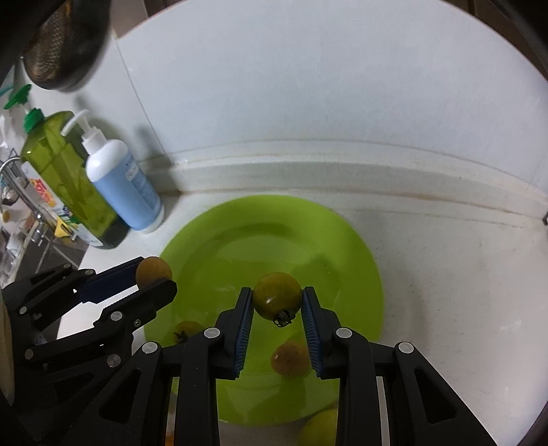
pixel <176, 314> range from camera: 0.174 meters
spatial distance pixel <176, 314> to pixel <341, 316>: 0.148 meters
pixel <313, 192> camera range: 0.251 meters
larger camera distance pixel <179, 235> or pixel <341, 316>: pixel <179, 235>
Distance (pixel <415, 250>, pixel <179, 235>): 0.255 meters
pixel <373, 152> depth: 0.205 meters
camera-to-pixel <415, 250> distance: 0.187 meters
